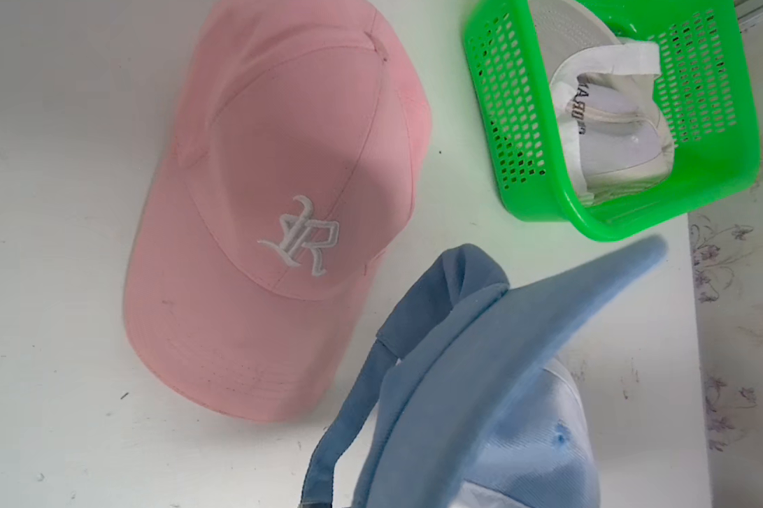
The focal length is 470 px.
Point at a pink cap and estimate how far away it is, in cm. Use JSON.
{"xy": [287, 180], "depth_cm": 25.9}
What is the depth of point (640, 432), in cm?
55.7
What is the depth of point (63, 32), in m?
0.29
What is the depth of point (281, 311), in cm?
30.4
